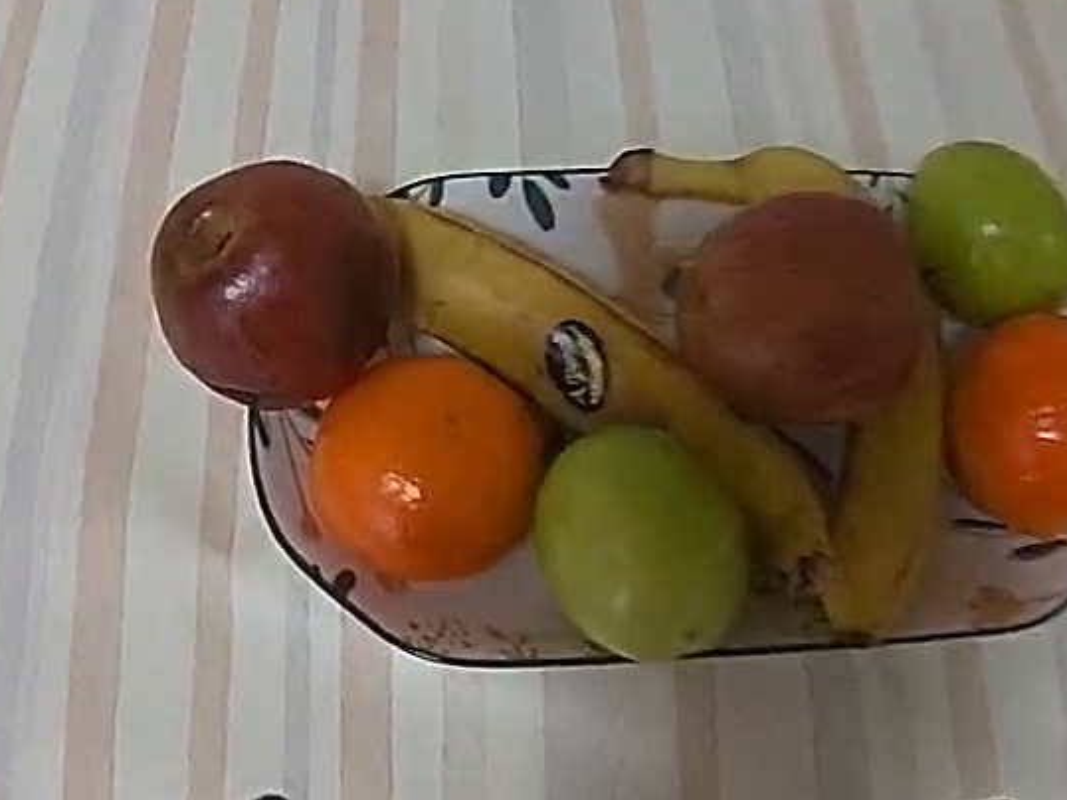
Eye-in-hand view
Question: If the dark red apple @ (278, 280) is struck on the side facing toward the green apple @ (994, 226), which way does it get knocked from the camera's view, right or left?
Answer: left

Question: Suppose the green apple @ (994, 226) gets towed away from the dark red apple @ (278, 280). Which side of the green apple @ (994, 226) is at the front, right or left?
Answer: right

